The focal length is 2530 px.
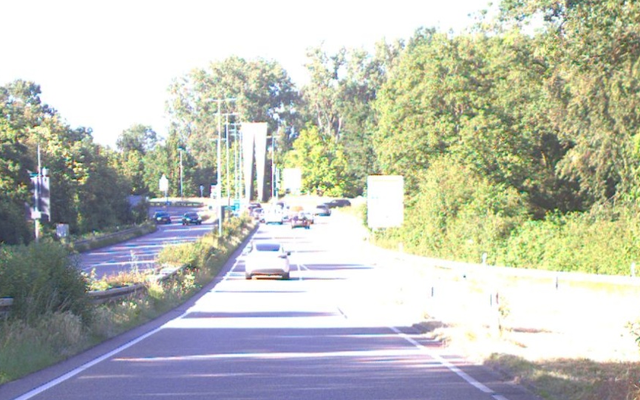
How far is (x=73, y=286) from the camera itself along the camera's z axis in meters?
43.6

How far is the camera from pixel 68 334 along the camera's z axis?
124 feet

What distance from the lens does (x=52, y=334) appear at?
37841 millimetres

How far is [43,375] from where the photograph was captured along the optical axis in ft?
103
